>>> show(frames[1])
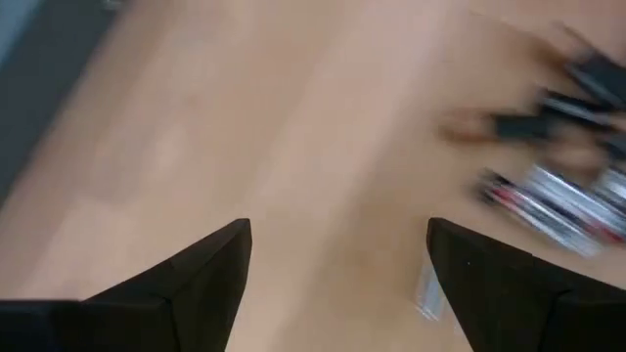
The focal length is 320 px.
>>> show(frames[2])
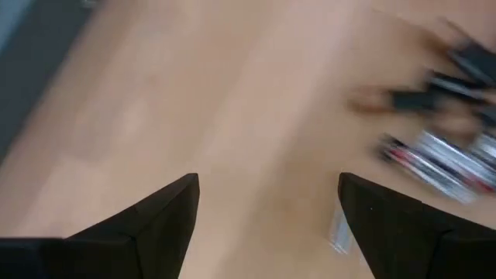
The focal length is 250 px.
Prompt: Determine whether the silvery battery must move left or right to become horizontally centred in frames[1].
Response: Left.

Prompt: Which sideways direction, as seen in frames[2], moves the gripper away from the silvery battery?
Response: Left.

